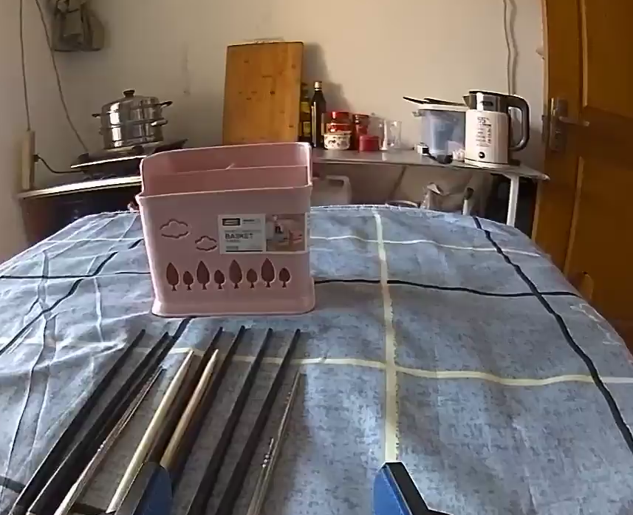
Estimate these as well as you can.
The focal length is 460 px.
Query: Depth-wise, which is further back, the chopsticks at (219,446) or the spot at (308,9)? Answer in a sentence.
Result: It's the spot at (308,9).
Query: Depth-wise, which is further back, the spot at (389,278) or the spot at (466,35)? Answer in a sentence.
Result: It's the spot at (466,35).
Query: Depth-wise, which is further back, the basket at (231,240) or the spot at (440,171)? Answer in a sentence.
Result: It's the spot at (440,171).
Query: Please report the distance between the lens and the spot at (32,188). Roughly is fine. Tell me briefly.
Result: 1.5 metres from the camera.
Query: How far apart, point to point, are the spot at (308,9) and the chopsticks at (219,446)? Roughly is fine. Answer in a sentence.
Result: It's about 1.8 metres.
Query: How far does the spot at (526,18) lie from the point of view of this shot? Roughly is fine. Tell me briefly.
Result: 1.5 metres from the camera.
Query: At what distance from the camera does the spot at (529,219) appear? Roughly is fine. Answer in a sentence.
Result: It's 1.5 metres away.
